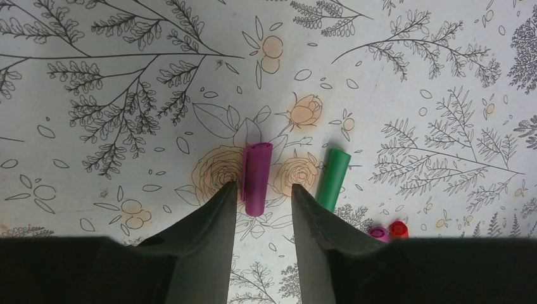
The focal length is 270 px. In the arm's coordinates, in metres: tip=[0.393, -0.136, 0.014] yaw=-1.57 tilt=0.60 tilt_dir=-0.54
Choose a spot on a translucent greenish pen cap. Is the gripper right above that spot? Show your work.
Translucent greenish pen cap: pixel (338, 158)
Where the gripper would land: (266, 189)
Offset right in the image ≈ 0.044 m
Offset up in the image ≈ 0.013 m
Image right, in the arm's axes = (cos(yaw), sin(yaw)) = (cos(-1.57), sin(-1.57)) = (0.001, -1.000)
Image up, in the arm's axes = (-sin(yaw), cos(yaw)) = (1.000, 0.001)
Move = offset right × image right + offset up × image up = 0.044 × (0.001, -1.000) + 0.013 × (1.000, 0.001) = (0.013, -0.044) m
Target = tip + move = (0.393, -0.136) + (0.013, -0.044) = (0.406, -0.180) m
Length of the move = √(0.013² + (-0.044)²) = 0.046 m
Lined up (within 0.02 m)? 0.046 ≥ 0.02, so no
